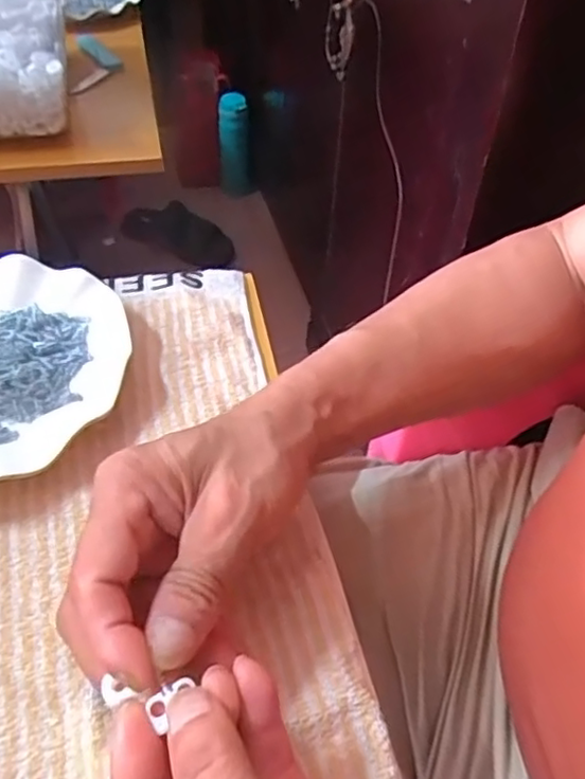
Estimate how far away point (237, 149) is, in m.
1.458
